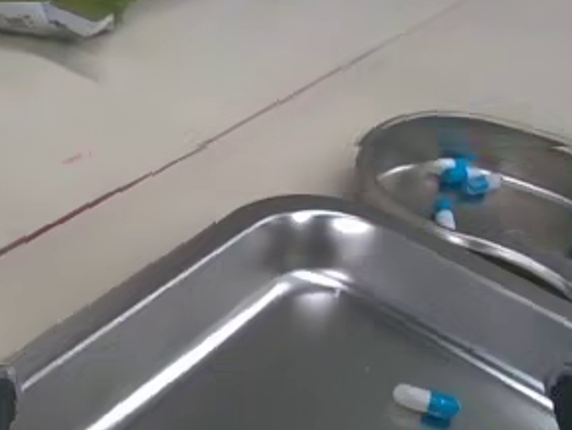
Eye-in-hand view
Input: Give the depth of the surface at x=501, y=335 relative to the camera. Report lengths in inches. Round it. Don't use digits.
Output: Eleven inches
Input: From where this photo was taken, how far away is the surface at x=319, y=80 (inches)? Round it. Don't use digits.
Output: Eighteen inches
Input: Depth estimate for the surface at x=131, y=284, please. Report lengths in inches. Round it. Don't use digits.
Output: Ten inches
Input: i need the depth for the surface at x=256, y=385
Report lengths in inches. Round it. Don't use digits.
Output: Ten inches
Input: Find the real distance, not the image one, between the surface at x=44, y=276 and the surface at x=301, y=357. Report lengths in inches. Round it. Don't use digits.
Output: Four inches
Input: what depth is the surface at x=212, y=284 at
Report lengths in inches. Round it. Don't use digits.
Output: Eleven inches
